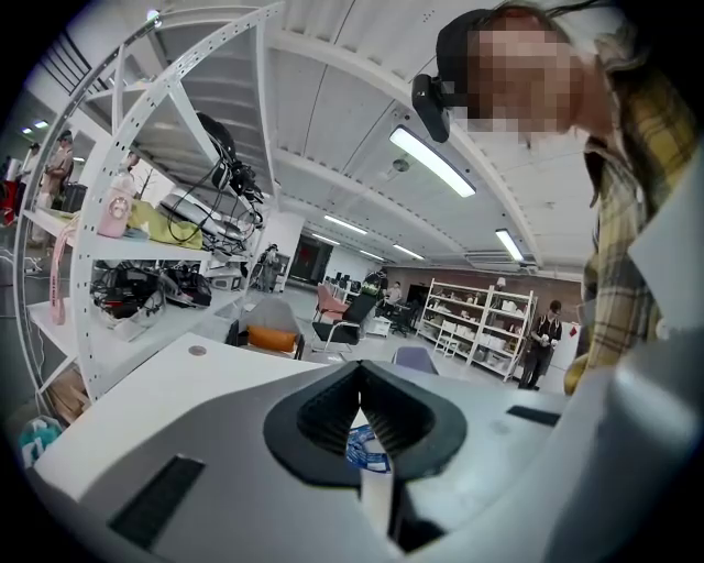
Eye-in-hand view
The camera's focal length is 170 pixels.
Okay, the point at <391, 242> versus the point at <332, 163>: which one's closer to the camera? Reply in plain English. The nearer one is the point at <332, 163>.
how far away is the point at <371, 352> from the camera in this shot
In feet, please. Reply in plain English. It's roughly 9 ft from the lens.
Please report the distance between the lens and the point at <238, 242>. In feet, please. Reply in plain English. Around 5 ft.
